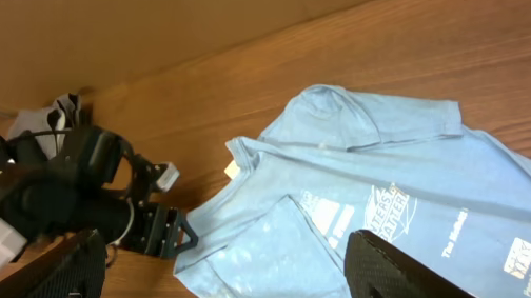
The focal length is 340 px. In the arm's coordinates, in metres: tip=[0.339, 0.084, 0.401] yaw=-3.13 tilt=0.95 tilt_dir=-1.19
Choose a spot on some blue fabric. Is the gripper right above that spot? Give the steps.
Blue fabric: pixel (371, 161)
Spot straight below the gripper: (372, 272)
Error right in the image: about 0.021 m
Error up in the image: about 0.144 m
Image right, in the arm's axes = (cos(yaw), sin(yaw)) = (cos(-3.13), sin(-3.13)) = (-1.000, -0.012)
Image up, in the arm's axes = (-sin(yaw), cos(yaw)) = (0.012, -1.000)
Move = error right * image right + error up * image up = 0.021 * (-1.000, -0.012) + 0.144 * (0.012, -1.000) = (-0.019, -0.144) m
New position = tip + move = (0.339, 0.084) + (-0.019, -0.144) = (0.320, -0.060) m
Length of the move = sqrt((-0.019)^2 + (-0.144)^2) = 0.145 m
Lined up (within 0.02 m)? 0.145 >= 0.02, so no
